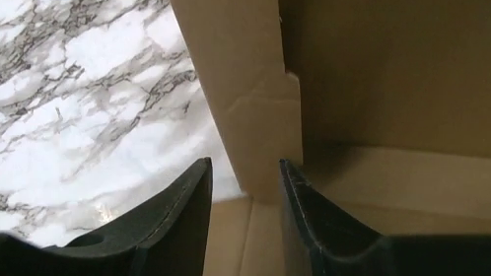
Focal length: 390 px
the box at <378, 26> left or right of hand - Right
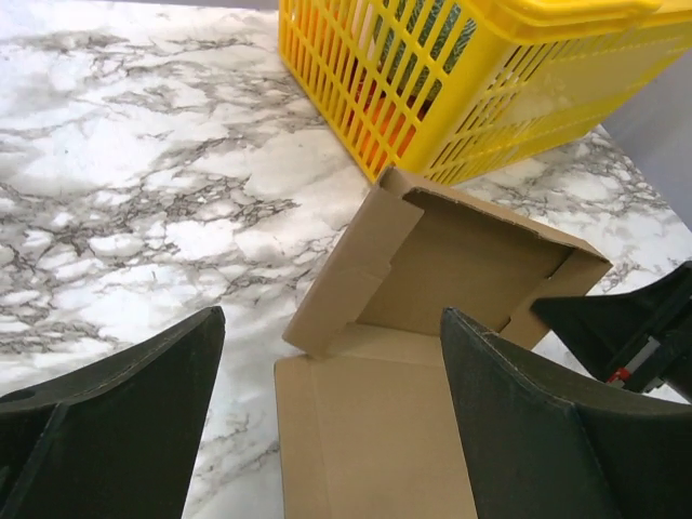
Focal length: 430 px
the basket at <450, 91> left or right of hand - Right
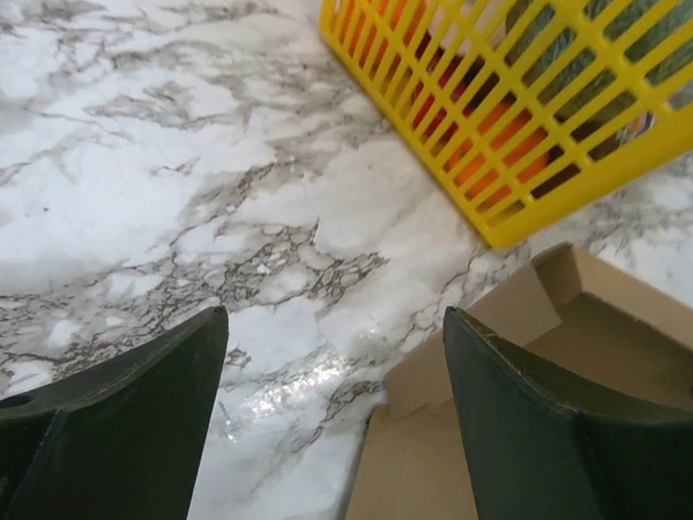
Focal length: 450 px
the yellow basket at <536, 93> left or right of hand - Right
